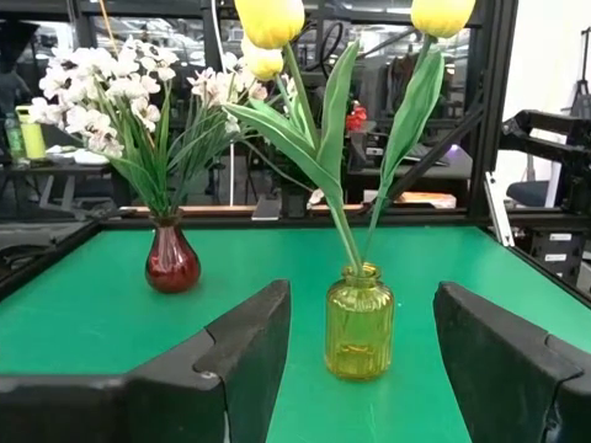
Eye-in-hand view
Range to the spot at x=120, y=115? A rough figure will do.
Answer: Around 0.40 meters.
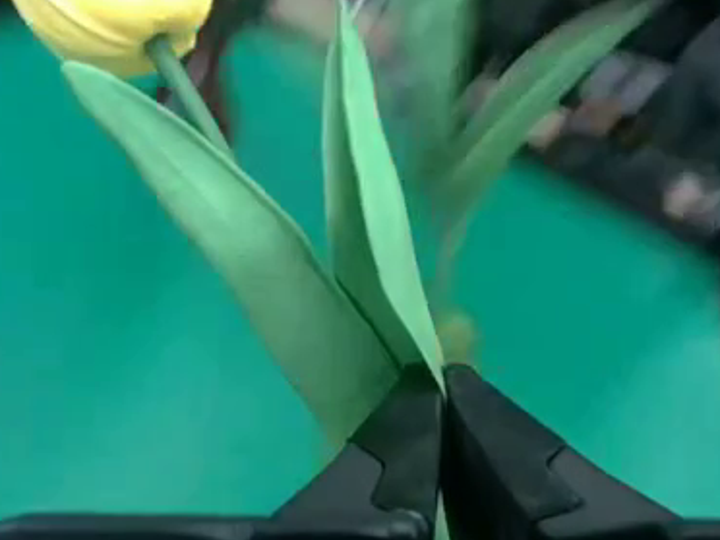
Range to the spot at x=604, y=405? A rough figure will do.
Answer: Around 0.46 meters.
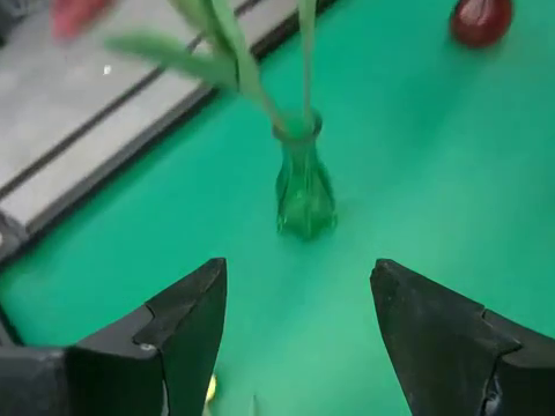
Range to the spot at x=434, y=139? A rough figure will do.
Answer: Around 0.41 meters.
